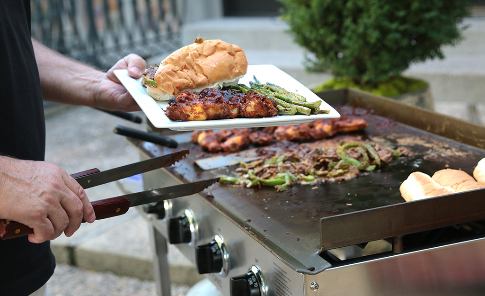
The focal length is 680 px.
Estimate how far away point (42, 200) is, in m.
0.817
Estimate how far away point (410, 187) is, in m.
0.942
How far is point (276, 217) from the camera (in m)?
0.941
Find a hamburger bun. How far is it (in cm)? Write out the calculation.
Pixel: (198, 68)
Endpoints: (147, 85), (245, 55)
Apparent size = sqrt((245 - 147)^2 + (85 - 55)^2) = 102 px
Real size ≈ 14.6 cm
Depth = focal length * real size / apparent size = 680 * 14.6 / 102 = 97.3 cm
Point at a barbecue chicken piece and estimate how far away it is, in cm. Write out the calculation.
Pixel: (219, 105)
Endpoints: (167, 107), (275, 104)
Apparent size = sqrt((275 - 167)^2 + (107 - 104)^2) = 108 px
Real size ≈ 14.4 cm
Depth = focal length * real size / apparent size = 680 * 14.4 / 108 = 90.7 cm
